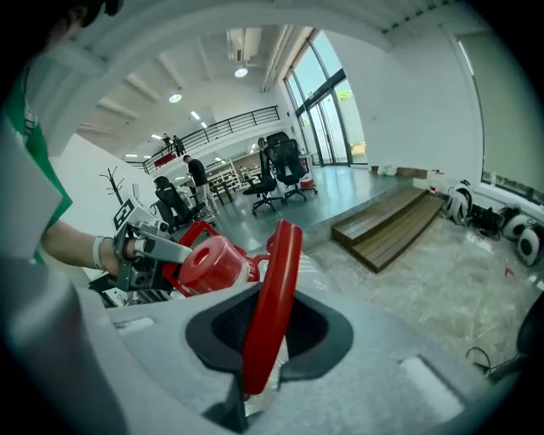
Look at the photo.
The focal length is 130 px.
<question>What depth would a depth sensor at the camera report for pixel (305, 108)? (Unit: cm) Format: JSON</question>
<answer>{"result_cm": 399}</answer>
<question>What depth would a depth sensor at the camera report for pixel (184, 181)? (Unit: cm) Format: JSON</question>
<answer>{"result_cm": 672}</answer>
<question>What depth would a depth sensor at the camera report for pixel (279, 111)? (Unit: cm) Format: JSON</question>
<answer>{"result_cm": 544}</answer>
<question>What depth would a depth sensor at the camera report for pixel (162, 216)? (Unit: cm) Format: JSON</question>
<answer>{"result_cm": 318}</answer>
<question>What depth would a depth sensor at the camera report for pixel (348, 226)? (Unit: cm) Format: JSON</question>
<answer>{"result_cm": 132}</answer>
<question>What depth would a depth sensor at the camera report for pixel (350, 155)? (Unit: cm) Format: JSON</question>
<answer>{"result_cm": 335}</answer>
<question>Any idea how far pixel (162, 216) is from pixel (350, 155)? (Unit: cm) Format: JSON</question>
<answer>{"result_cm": 603}</answer>
